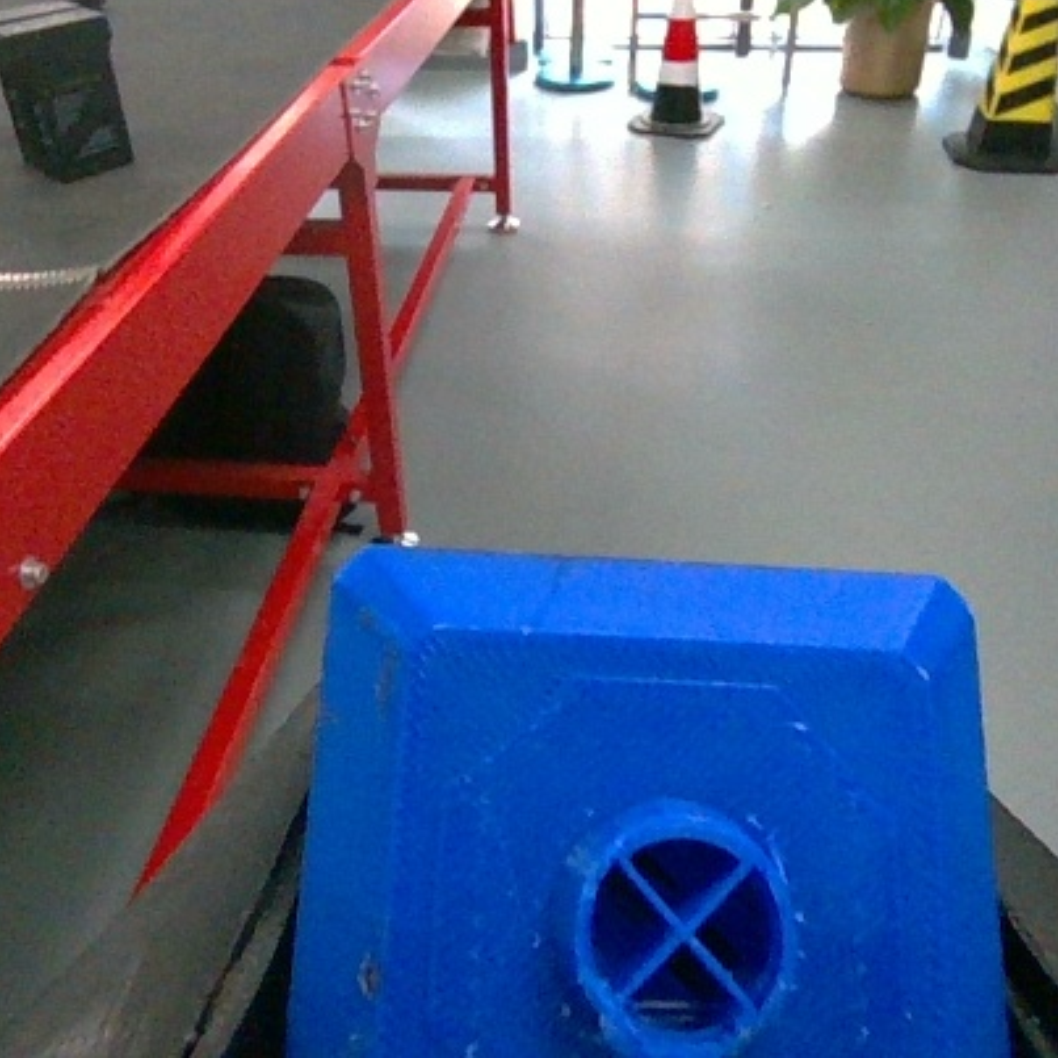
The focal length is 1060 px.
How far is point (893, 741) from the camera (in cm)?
6.5
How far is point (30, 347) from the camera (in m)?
0.684
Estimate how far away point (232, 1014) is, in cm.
6.1
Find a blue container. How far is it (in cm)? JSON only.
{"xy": [657, 809], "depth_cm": 6.4}
